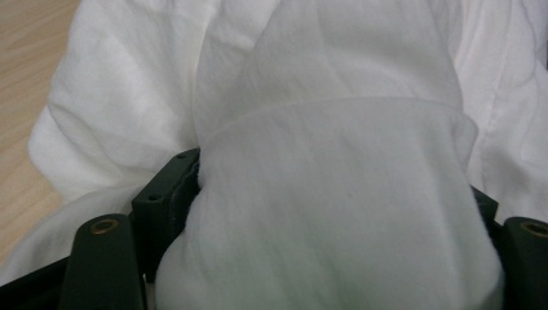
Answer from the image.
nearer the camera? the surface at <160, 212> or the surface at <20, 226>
the surface at <160, 212>
